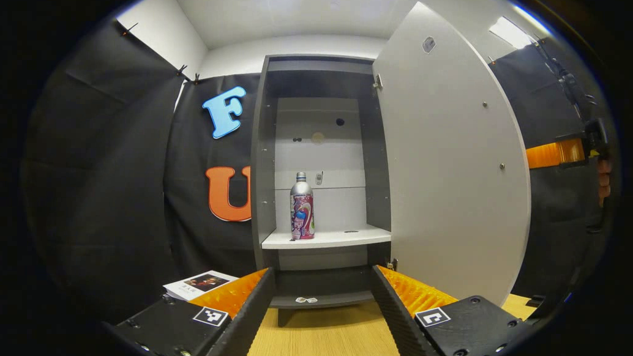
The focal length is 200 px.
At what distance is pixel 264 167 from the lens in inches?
21.23

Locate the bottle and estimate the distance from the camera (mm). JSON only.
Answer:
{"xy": [302, 207], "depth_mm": 484}

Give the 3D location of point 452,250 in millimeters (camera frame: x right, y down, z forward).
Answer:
(230, 139, 252)

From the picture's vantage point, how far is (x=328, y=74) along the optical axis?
54.7 cm

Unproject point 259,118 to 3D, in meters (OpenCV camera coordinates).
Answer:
(-0.144, -0.167, 0.455)

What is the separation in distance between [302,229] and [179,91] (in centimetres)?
112.2

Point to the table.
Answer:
(330, 347)

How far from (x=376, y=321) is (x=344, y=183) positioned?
582 millimetres

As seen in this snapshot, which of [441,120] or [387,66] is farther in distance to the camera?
[387,66]

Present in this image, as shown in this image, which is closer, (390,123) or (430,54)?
(430,54)

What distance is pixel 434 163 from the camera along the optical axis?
314 mm

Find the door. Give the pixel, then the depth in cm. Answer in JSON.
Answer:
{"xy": [453, 163], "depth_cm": 26.4}

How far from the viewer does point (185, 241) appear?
0.788 meters

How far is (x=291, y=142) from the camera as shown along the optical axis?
75.0 centimetres

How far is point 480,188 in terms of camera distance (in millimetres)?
206

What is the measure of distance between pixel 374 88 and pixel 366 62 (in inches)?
4.51

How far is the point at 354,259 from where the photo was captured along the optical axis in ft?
2.196

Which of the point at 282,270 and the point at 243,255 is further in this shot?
the point at 243,255

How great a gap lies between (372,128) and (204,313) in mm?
672

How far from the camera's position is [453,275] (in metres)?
0.235
